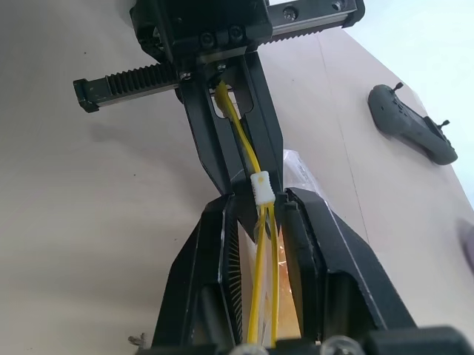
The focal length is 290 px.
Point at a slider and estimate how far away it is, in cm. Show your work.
Location: (261, 186)
Edges: (258, 173), (266, 204)
Span in pixels = √((266 - 258)² + (204 - 173)²) = 32 px
Real span ≈ 1.1 cm
Distance from the camera = focal length × real span / span in pixels = 290 × 1.1 / 32 = 10.0 cm
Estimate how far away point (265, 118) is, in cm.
11.0
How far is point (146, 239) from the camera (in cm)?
13.2
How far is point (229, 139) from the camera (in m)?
0.112
